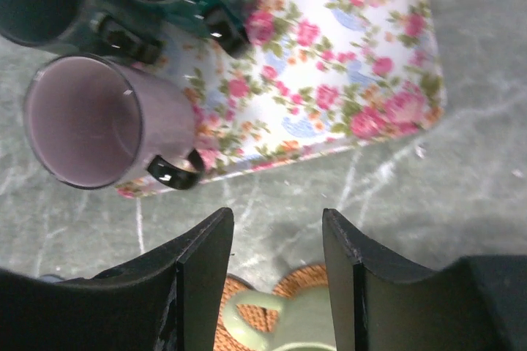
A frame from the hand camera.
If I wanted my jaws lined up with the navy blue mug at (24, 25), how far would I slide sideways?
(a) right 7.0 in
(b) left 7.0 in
(b)

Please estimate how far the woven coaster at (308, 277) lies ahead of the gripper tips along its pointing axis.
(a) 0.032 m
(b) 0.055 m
(a)

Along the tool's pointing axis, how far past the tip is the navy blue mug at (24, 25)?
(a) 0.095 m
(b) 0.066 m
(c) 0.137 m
(c)

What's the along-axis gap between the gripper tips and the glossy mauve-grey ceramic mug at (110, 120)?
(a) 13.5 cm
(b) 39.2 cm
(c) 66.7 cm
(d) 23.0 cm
(a)

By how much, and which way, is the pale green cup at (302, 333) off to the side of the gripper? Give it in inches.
Right 0.6 in

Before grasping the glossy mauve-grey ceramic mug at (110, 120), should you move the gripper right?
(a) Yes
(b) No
(b)

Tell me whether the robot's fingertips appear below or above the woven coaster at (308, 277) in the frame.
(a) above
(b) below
(a)

